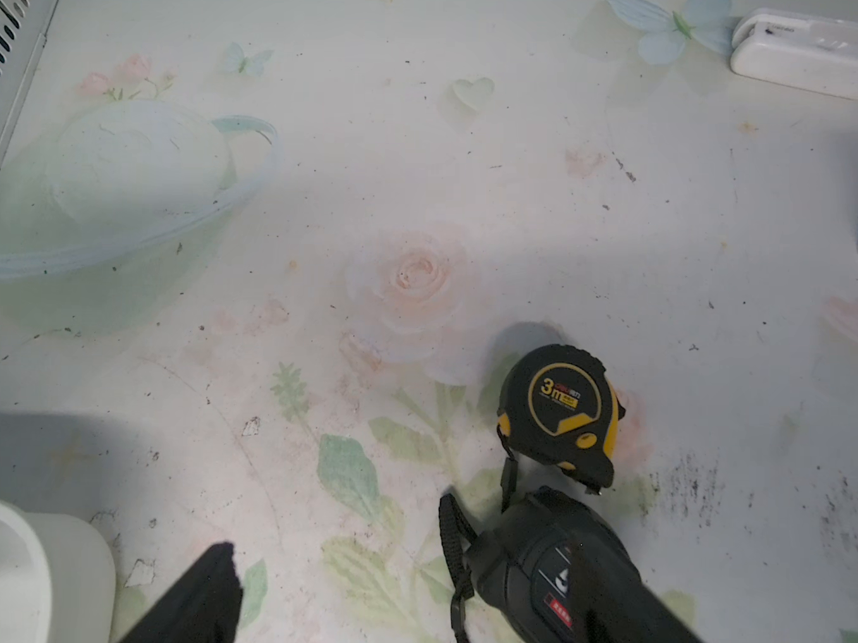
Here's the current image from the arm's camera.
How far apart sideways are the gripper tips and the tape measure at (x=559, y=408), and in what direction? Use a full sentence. The left-right offset of the tape measure at (x=559, y=408) with respect to the end effector is 90 mm right.
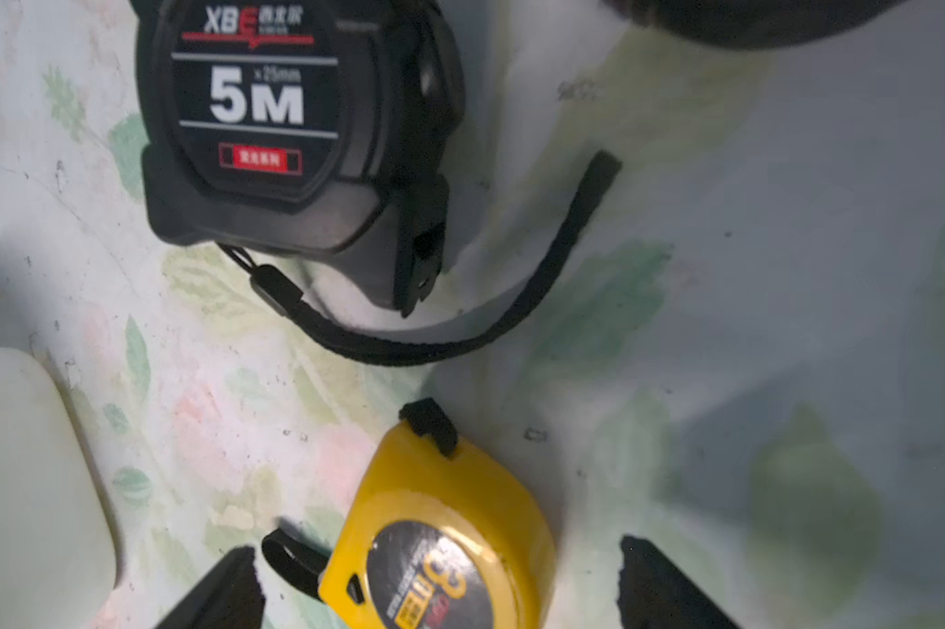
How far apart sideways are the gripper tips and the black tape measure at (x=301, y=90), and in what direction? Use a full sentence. The left-right offset of the black tape measure at (x=301, y=90) with respect to the end effector is 25 mm left.
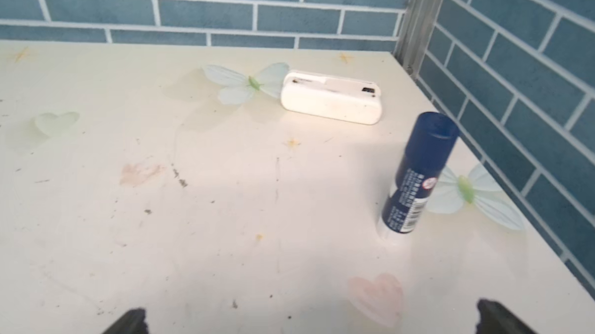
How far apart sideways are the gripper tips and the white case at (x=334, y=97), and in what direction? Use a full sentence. The left-right offset of the white case at (x=334, y=97) with respect to the end effector is 28 mm right.
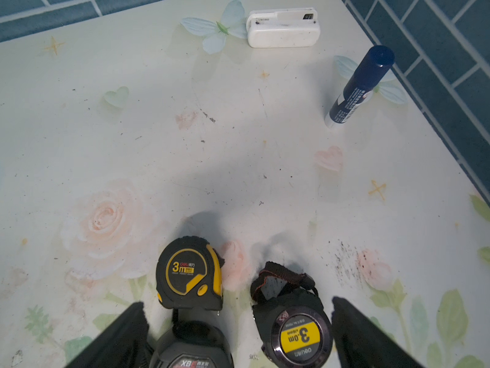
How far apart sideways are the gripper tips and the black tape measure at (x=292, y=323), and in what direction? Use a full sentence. The left-right offset of the black tape measure at (x=292, y=323) with respect to the end effector is 49 mm right.
